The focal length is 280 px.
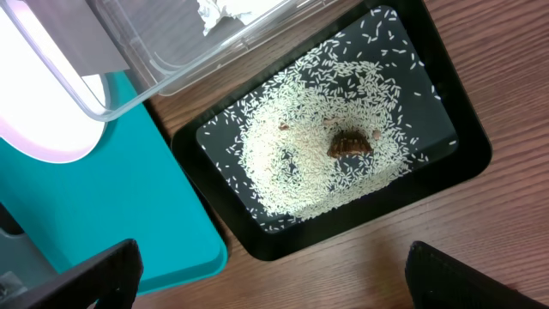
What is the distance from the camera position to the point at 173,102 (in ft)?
1.058

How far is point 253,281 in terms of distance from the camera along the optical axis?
15.87 inches

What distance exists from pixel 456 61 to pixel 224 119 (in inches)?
9.41

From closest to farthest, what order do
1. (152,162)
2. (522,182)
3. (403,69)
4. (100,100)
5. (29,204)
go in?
(100,100) < (403,69) < (522,182) < (152,162) < (29,204)

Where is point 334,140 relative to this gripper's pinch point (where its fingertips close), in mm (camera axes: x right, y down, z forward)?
(68, -49, 207)

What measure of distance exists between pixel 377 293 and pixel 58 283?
15.54 inches

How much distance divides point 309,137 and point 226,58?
0.398ft

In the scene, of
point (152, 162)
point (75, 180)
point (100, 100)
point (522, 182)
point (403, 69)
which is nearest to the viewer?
point (100, 100)

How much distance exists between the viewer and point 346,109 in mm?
288

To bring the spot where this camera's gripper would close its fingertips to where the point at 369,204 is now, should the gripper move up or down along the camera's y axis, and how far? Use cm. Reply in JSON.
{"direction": "down", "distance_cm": 2.3}

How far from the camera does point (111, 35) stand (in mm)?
288

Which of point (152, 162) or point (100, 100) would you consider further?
point (152, 162)

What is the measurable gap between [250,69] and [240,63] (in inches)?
0.49

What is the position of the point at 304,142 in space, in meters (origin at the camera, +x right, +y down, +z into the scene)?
(0.035, -0.013, 0.309)

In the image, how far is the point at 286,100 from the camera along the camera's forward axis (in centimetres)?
29.6

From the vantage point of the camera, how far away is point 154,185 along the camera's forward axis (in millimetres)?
368

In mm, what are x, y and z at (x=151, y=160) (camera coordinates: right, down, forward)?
(-154, 9, 355)

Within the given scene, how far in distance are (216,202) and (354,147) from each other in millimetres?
170

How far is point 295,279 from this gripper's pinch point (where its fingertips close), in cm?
32.6

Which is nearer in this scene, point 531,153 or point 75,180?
point 531,153

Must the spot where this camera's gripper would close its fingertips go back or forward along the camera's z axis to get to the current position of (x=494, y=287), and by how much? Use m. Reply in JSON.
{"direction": "back", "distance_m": 0.032}

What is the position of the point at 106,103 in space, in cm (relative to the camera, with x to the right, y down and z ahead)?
(-14.0, -4.2, 23.3)

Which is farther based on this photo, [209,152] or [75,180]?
[75,180]

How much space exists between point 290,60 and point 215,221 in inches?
9.01

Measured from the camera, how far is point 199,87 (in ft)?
1.020

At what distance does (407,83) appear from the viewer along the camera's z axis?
0.884 feet

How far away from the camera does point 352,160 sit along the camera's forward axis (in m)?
0.306
